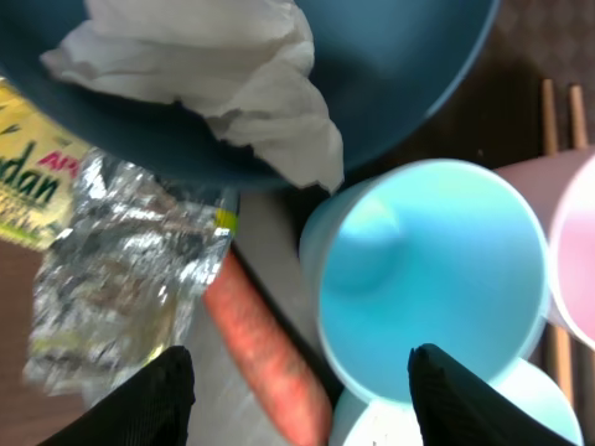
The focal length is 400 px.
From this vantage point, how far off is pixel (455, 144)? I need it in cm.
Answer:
About 20.6 cm from the camera.
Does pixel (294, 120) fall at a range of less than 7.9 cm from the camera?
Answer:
no
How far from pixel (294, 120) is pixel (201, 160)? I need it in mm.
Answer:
Straight line: 38 mm.
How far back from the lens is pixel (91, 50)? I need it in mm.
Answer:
Looks like 157 mm.
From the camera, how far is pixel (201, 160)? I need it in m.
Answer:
Close to 0.151 m.
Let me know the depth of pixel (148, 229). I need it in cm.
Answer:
Its depth is about 16.1 cm.
